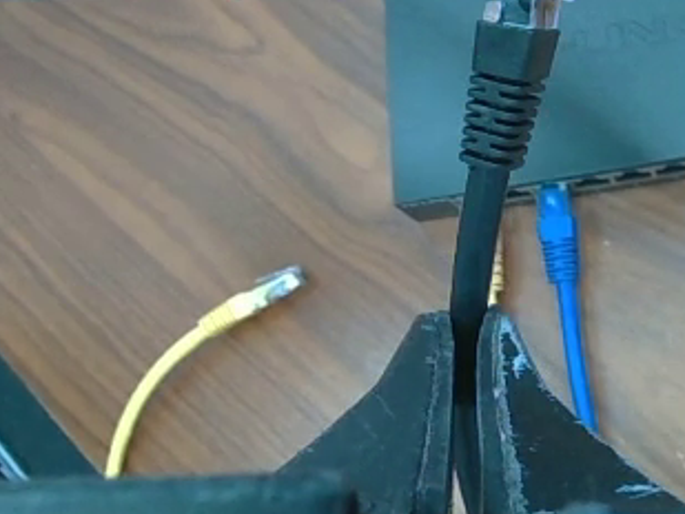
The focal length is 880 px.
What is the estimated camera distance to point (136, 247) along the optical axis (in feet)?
1.309

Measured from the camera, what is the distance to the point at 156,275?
0.391m

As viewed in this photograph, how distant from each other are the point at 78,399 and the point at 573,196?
0.228 m

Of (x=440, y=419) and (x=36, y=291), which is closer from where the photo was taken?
(x=440, y=419)

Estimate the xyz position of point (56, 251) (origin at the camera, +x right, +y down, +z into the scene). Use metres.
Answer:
(-0.128, -0.003, 0.419)

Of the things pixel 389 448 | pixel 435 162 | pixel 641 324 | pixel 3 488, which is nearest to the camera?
pixel 3 488

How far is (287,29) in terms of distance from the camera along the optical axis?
1.278 feet

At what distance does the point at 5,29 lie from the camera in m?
0.465

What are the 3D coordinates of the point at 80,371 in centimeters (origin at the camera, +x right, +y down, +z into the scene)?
(-11.1, 4.9, 39.8)

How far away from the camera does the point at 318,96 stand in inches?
14.77

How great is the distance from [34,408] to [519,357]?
13.00 inches

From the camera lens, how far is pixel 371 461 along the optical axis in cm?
8.6

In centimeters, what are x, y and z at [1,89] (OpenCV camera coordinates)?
(-16.7, -8.3, 45.7)

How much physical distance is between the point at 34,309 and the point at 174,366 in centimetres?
8.2

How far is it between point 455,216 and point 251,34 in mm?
134

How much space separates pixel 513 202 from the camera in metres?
0.325

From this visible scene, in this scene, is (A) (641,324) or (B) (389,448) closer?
(B) (389,448)

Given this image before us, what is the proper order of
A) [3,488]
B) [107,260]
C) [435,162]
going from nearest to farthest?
[3,488] < [435,162] < [107,260]

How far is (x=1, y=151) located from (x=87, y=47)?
0.066 metres

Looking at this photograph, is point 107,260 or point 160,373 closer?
point 160,373

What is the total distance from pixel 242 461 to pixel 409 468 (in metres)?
0.281

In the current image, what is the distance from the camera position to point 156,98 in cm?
41.3

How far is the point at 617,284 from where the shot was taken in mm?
303
